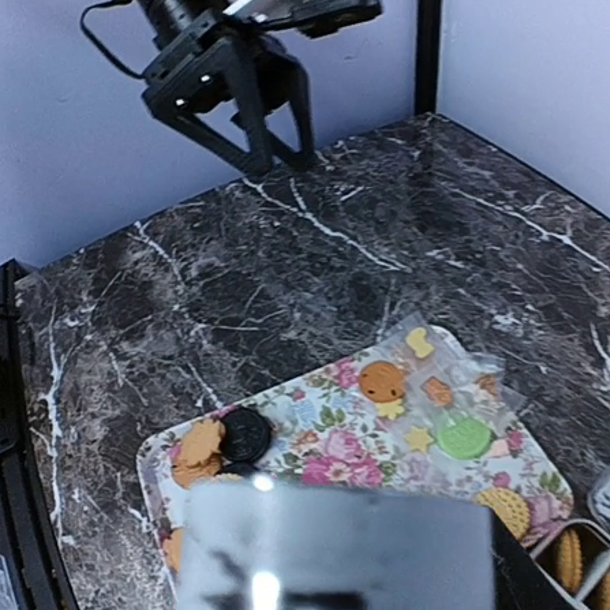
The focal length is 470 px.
- From the camera's view, if the gripper moved a little rightward, would the space between it and the round cookie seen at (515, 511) get smaller or larger?
[A] larger
[B] smaller
- [B]
- Sweeping sideways from the photo's centre, which direction gets you to the edge without ever passing the round cookie, left or right?
[A] left
[B] right
- [A]
